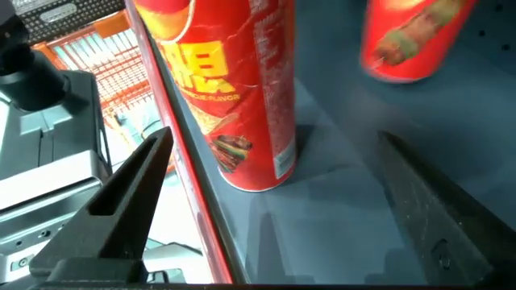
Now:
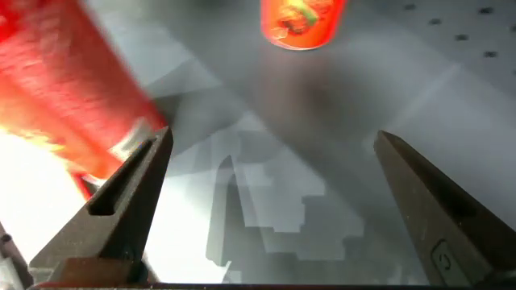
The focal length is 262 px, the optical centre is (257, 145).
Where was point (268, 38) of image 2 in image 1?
[363, 65]
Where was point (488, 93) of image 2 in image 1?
out of view
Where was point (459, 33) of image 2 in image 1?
out of view
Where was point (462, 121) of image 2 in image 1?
out of view
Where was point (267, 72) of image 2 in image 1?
[357, 95]
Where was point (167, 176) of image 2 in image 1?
hidden
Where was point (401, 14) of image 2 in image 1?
out of view
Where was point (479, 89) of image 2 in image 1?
out of view
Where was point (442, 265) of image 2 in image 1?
on the gripper
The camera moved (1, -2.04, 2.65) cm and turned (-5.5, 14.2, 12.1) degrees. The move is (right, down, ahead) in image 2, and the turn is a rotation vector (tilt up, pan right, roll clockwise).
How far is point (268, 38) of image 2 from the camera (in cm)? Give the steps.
Match in image 1: (363, 65)
Lens distortion: small
With the camera's turn undone = (363, 65) rotated by (5.5, -14.2, -12.1) degrees = (275, 29)
Shift in y = 29 − 38 = -9 px, too small to triangulate
Depth by eye ≈ 26.0 cm
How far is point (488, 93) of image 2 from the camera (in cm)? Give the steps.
Match in image 1: out of view, so can't triangulate
Depth by eye ≈ 23.4 cm
